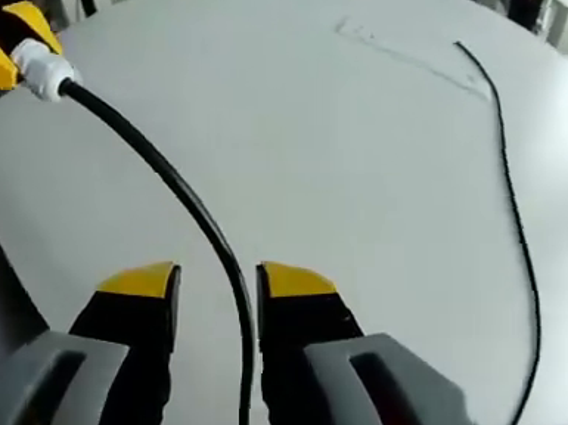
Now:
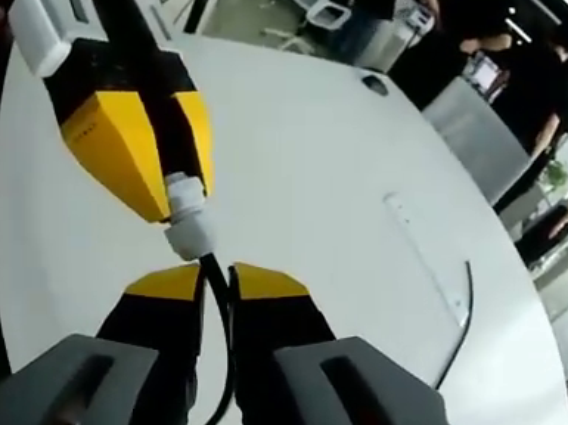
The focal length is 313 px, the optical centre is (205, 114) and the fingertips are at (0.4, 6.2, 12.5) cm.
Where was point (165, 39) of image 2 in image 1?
out of view
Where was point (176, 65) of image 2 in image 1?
out of view
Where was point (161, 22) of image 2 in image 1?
out of view
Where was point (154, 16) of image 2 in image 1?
out of view
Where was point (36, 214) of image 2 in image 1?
[31, 220]
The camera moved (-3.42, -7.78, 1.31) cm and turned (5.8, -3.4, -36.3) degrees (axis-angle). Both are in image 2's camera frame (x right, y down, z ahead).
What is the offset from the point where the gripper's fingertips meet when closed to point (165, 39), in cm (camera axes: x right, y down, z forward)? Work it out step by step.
Same point in image 1: out of view, so can't triangulate
Depth: about 13.7 cm
Right of the camera = (x - centre x) * depth / focal length = (165 - 205) * 13.7 / 313 = -1.8 cm
Down from the camera = (y - centre y) * depth / focal length = (39 - 114) * 13.7 / 313 = -3.3 cm
From the fingertips = (right, down, depth) - fingertips = (-1.8, -3.3, 13.7) - (0.4, 6.2, 12.5) = (-2.2, -9.5, 1.2) cm
Between the fingers? no
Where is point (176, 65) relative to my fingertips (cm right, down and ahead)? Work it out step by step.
Same point in image 1: out of view, so can't triangulate
Depth: about 13.3 cm
Right of the camera = (x - centre x) * depth / focal length = (176 - 205) * 13.3 / 313 = -1.2 cm
Down from the camera = (y - centre y) * depth / focal length = (65 - 114) * 13.3 / 313 = -2.1 cm
From the fingertips = (right, down, depth) - fingertips = (-1.2, -2.1, 13.3) - (0.4, 6.2, 12.5) = (-1.6, -8.3, 0.8) cm
Between the fingers? no
